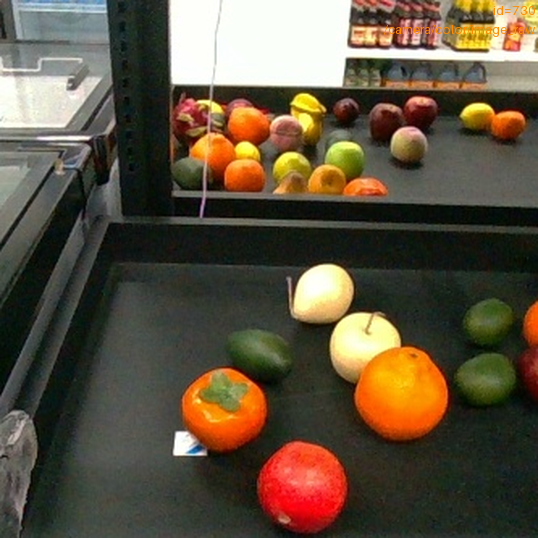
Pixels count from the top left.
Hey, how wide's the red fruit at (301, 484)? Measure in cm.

7.9 cm

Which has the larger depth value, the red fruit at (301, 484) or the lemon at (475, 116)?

the lemon

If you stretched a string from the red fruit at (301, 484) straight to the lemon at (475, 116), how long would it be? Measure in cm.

141.0 cm

